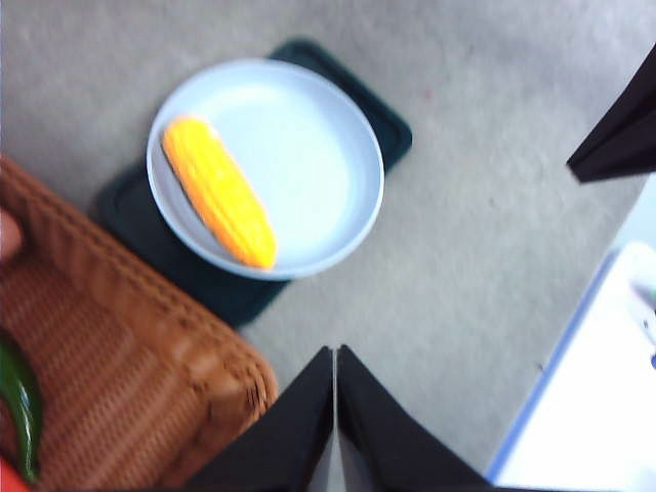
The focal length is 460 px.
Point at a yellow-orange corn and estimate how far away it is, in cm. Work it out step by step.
Location: (219, 190)
Edges: (174, 120), (267, 269)
Span in pixels = √((267 − 174)² + (269 − 120)²) = 176 px
Real span ≈ 15.0 cm
Distance = focal length × real span ÷ span in pixels = 460 × 15.0 ÷ 176 = 39.2 cm
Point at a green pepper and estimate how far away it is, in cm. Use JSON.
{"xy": [19, 411], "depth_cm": 30.5}
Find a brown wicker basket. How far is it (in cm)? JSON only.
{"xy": [112, 339], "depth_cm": 35.1}
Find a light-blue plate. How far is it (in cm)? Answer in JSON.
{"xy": [308, 133], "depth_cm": 45.6}
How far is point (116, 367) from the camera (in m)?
0.346
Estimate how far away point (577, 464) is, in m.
0.409
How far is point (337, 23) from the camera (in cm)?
51.3
